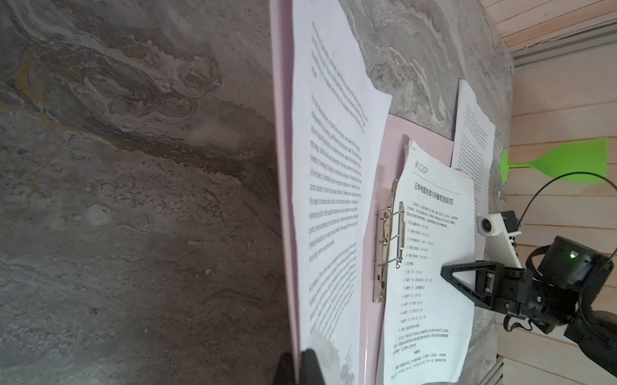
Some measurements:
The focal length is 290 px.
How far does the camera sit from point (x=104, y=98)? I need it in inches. Roughly 5.8 inches
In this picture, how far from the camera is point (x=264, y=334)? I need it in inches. Roughly 8.6 inches
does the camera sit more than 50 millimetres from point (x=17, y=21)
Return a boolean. True
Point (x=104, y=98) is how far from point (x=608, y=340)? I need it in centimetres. Roughly 59.3 centimetres
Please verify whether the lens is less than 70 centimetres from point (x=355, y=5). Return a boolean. True
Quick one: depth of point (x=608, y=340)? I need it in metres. Roughly 0.381 metres
